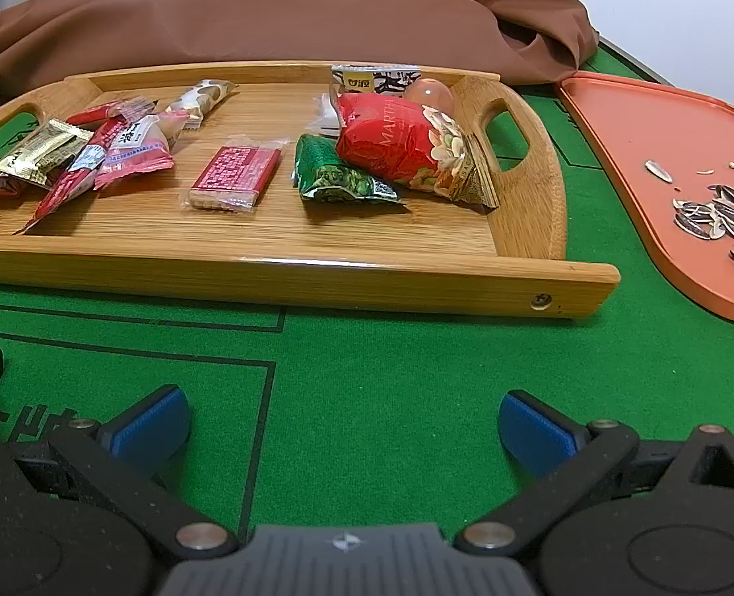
**So which is further, the orange tray at (684,132) or the red nut bag at (406,145)? Return JSON.**
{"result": "orange tray"}

**Nearer to camera: the red biscuit pack at (235,173), or the bamboo tray at (248,268)? Return JSON.**
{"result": "bamboo tray"}

**For this photo, is point (330,181) or point (204,148) closer to the camera? Return JSON.**
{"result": "point (330,181)"}

**Not the pixel distance, the real one: how far is the orange tray at (684,132) from the bamboo tray at (248,268)? (in cm) Return JSON.**
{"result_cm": 40.7}

**Could you figure out which of point (482,53) and the green pouch at (337,179) is farther away? Return JSON.**
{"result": "point (482,53)"}

**Estimate the camera's range to point (356,430). (in cm) Return JSON.**
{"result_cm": 15.6}

**Measure the red nut bag at (406,145) to point (330,181), straight line. (in cm) Return JSON.**
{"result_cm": 3.9}

**What's the range from the camera to point (387,222)? (in cm) Return JSON.**
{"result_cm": 22.4}

